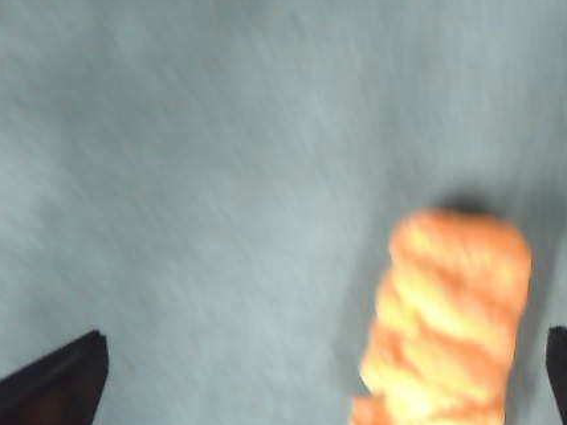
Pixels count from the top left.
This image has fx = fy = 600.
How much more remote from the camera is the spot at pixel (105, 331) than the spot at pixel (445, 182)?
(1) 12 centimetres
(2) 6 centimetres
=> (2)
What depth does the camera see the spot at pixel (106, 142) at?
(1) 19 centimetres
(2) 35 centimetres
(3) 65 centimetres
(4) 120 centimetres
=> (2)
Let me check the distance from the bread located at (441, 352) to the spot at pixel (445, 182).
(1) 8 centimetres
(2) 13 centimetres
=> (1)
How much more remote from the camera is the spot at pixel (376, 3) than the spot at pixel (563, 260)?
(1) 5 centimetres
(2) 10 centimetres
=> (1)
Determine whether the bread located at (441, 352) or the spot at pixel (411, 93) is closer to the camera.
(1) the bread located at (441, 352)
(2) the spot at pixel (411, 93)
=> (1)
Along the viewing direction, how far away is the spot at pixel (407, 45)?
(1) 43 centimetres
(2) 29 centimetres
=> (2)
